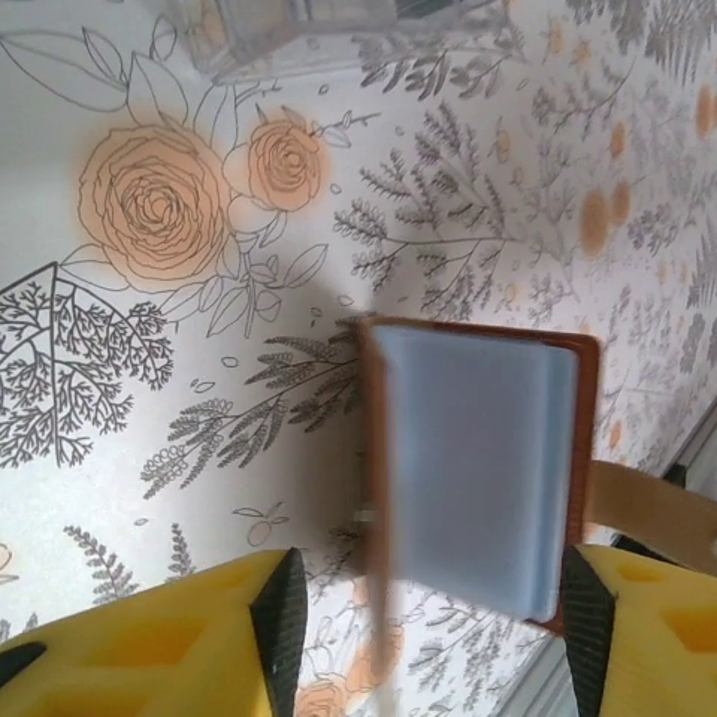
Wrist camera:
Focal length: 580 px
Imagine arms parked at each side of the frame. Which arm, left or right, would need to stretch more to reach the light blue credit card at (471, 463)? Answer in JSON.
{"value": "left"}
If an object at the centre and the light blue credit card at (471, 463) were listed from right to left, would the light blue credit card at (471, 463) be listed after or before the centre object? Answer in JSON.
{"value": "before"}
